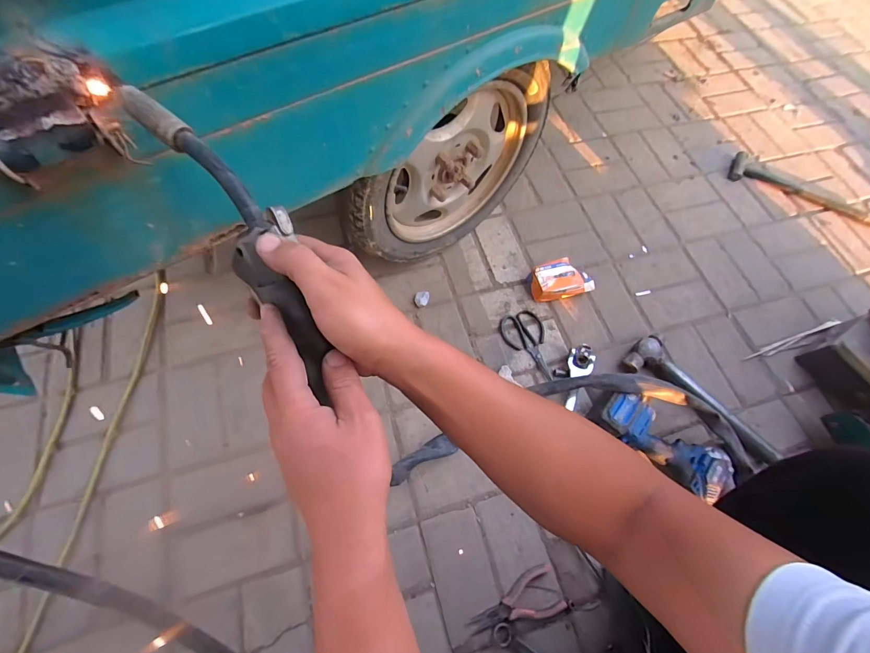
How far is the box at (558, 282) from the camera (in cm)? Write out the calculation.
Edge pixels: (532, 297), (593, 279)
Real span across the line of sight ≈ 14.3 cm
Apparent span = sqrt((593 - 532)^2 + (297 - 279)^2) = 64 px
Focal length ≈ 370 px
Depth = focal length * real span / apparent span = 370 * 14.3 / 64 = 82.7 cm
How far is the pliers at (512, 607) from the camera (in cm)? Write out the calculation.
Edge pixels: (467, 626), (551, 589)
Real span across the line of sight ≈ 14.9 cm
Apparent span = sqrt((551 - 467)^2 + (626 - 589)^2) = 92 px
Depth = focal length * real span / apparent span = 370 * 14.9 / 92 = 59.9 cm
